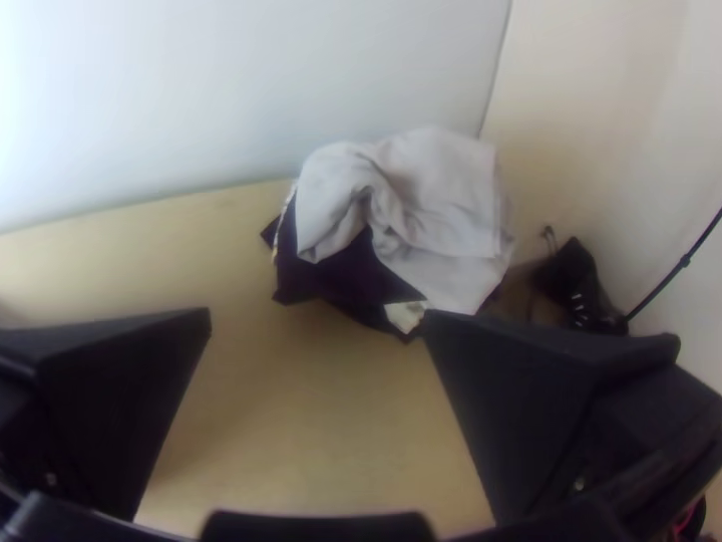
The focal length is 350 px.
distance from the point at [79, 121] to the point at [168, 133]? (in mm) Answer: 186
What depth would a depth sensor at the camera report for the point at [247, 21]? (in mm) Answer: 421
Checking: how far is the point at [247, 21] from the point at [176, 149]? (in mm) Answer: 281
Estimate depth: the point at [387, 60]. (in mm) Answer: 565
